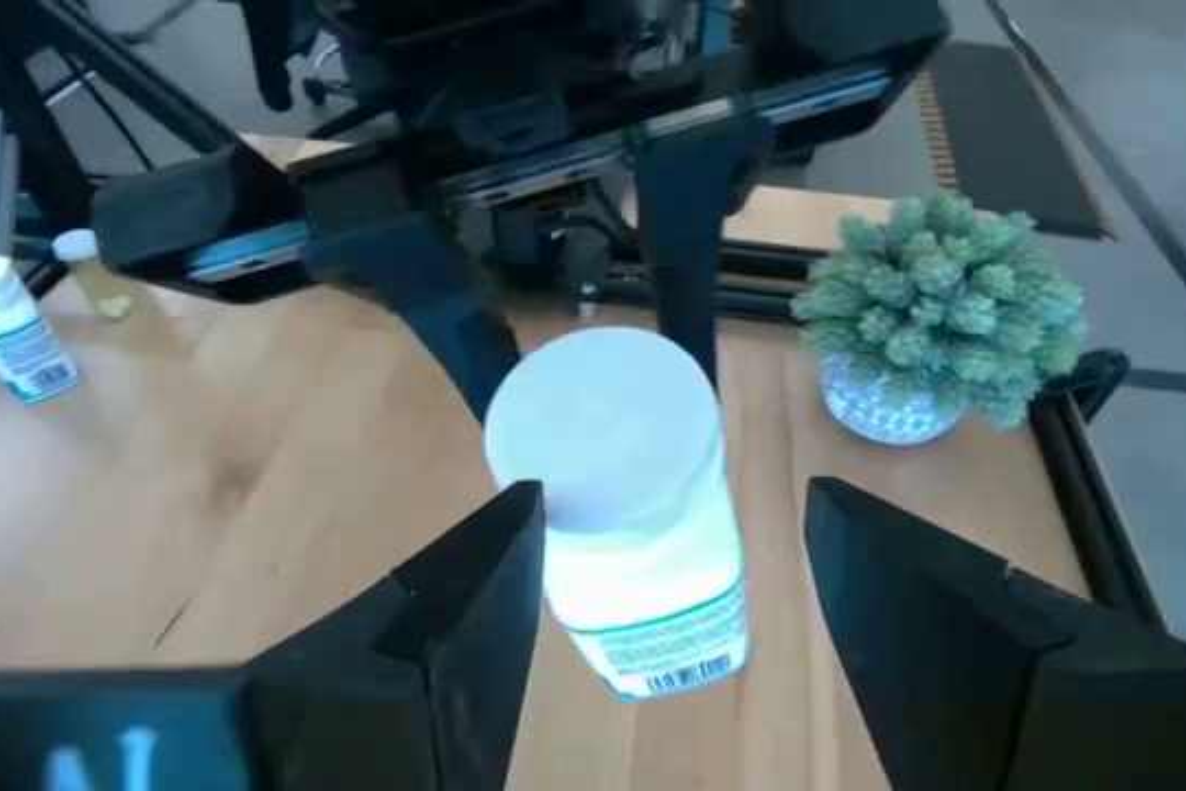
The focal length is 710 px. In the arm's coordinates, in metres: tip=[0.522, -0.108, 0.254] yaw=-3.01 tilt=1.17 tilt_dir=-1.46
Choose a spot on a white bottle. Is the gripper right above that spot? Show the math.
White bottle: pixel (605, 425)
Where the gripper would land: (681, 548)
Gap right in the image ≈ -0.013 m
Gap up in the image ≈ 0.015 m
Image right, in the arm's axes = (cos(yaw), sin(yaw)) = (cos(-3.01), sin(-3.01)) = (-0.991, -0.131)
Image up, in the arm's axes = (-sin(yaw), cos(yaw)) = (0.131, -0.991)
Move = gap right · image right + gap up · image up = -0.013 · (-0.991, -0.131) + 0.015 · (0.131, -0.991) = (0.015, -0.013) m
Goal = tip + move = (0.522, -0.108) + (0.015, -0.013) = (0.537, -0.121) m
Length of the move = √(0.015² + (-0.013)²) = 0.01985 m
Lined up (within 0.02 m)? 0.01985 < 0.02, so yes
